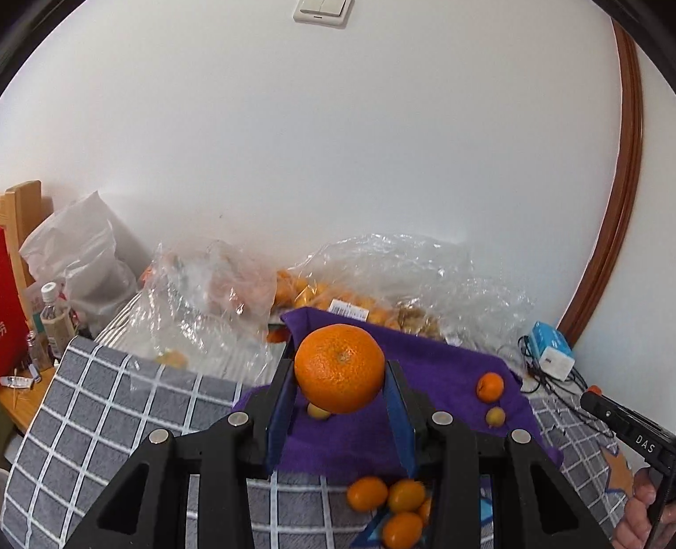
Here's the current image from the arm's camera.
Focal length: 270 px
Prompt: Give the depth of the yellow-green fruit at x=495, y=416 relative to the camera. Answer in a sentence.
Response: Looking through the camera, the yellow-green fruit at x=495, y=416 is about 263 millimetres away.

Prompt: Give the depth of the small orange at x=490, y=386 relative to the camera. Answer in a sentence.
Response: Looking through the camera, the small orange at x=490, y=386 is about 299 millimetres away.

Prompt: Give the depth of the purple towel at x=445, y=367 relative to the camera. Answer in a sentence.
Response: Looking through the camera, the purple towel at x=445, y=367 is about 356 millimetres away.

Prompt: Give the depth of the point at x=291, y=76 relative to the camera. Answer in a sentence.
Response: Looking through the camera, the point at x=291, y=76 is about 352 millimetres away.

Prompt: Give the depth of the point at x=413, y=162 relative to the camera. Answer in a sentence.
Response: Looking through the camera, the point at x=413, y=162 is about 417 millimetres away.

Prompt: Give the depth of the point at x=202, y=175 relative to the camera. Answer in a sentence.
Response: Looking through the camera, the point at x=202, y=175 is about 408 millimetres away.

